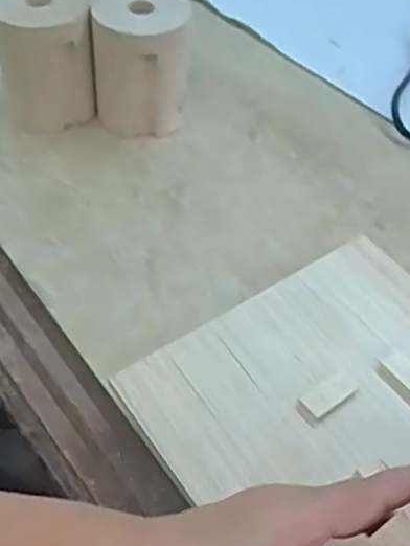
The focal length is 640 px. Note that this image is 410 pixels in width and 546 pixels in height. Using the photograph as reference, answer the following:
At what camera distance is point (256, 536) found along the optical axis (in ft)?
0.809

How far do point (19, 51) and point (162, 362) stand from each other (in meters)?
0.282

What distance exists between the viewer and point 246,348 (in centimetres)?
39.3

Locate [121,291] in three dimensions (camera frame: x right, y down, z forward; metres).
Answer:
(-0.058, 0.013, 0.446)

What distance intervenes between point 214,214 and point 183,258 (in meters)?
0.051

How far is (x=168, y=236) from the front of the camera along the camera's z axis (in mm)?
482

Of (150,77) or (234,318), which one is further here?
(150,77)

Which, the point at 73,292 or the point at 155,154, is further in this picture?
the point at 155,154

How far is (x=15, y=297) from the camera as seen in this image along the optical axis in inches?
17.91

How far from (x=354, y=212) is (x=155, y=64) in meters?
0.195

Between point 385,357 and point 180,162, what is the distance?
232 mm

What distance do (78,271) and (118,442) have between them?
0.130 meters

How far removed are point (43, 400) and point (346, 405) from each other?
19.2 cm

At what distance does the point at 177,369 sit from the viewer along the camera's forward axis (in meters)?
0.384

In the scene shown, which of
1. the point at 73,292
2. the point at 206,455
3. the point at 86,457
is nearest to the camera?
the point at 206,455

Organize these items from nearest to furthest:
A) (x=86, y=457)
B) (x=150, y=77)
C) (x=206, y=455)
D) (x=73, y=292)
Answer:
(x=206, y=455)
(x=86, y=457)
(x=73, y=292)
(x=150, y=77)

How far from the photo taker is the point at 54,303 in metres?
0.438

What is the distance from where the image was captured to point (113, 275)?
456mm

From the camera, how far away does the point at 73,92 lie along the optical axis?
53.2 centimetres

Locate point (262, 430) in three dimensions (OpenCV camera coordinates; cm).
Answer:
(3.2, 8.8, 36.0)

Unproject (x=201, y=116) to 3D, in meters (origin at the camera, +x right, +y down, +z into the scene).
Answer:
(-0.003, -0.135, 0.552)

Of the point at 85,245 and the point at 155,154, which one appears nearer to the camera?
the point at 85,245

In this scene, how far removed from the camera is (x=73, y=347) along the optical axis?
41.6 cm
